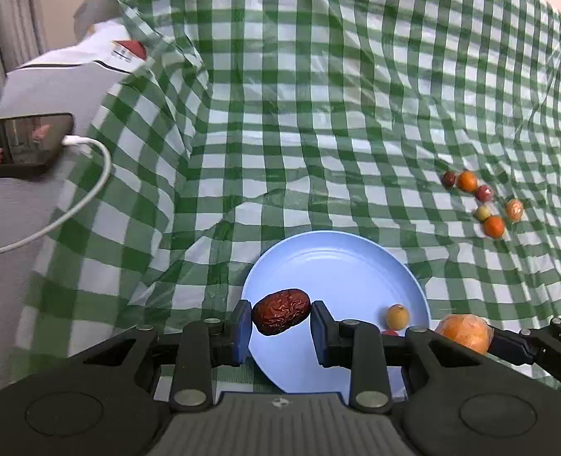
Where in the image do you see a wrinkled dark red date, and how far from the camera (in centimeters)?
[280, 311], 13.5 centimeters

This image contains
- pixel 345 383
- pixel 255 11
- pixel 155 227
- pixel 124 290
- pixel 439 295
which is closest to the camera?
pixel 124 290

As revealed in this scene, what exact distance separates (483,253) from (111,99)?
1.750 feet

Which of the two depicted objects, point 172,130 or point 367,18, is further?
point 367,18

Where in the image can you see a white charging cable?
(90,196)

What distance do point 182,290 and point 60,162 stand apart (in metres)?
0.176

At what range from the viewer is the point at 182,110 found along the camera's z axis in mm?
432

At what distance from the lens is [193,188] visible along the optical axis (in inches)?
15.76

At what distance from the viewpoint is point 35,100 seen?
0.792ft

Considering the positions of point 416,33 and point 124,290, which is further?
point 416,33

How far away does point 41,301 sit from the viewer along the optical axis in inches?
6.39

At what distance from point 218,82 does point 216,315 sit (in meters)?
0.414

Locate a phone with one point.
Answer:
(9, 144)

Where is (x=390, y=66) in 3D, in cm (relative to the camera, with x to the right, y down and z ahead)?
(21.0, -30.9, 50.6)

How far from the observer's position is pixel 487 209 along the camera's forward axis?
42.4 cm

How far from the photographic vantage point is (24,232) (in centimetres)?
16.5

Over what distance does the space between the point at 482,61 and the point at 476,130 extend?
167 millimetres

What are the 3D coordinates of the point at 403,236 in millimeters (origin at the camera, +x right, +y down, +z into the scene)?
(163, 11, 387)

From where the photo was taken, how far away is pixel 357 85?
51.7 centimetres

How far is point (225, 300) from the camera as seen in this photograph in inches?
11.98

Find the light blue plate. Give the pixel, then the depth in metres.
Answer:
(332,271), 0.339 metres

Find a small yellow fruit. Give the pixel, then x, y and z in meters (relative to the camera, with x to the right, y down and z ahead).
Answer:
[397, 316], at (0.120, 0.091, 0.293)
